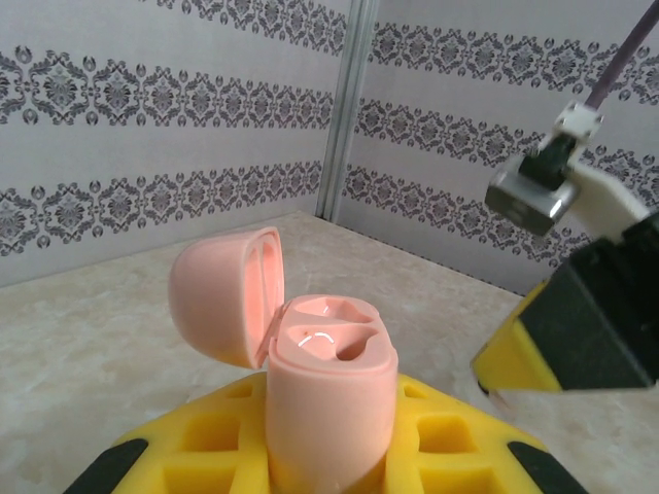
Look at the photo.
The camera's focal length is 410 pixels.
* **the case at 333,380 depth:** 5.5 cm
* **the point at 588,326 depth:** 17.4 cm
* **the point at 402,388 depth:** 8.0 cm
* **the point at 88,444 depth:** 27.5 cm
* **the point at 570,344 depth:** 17.5 cm
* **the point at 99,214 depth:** 48.4 cm
